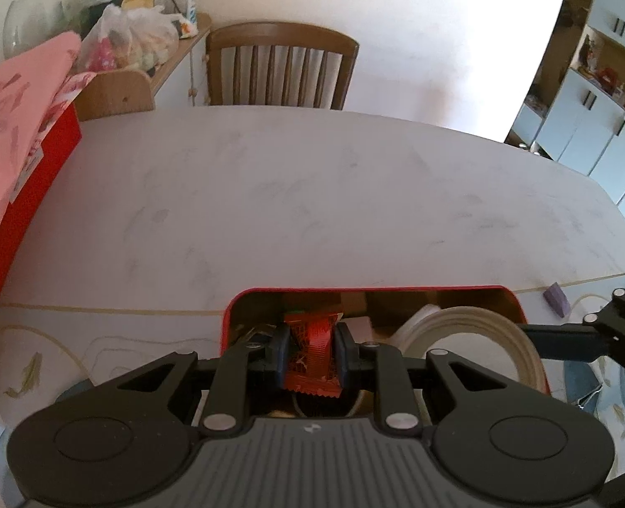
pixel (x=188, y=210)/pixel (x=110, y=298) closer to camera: Pixel (x=110, y=298)
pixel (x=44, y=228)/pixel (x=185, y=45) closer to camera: Pixel (x=44, y=228)
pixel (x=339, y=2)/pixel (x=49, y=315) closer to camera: Pixel (x=49, y=315)
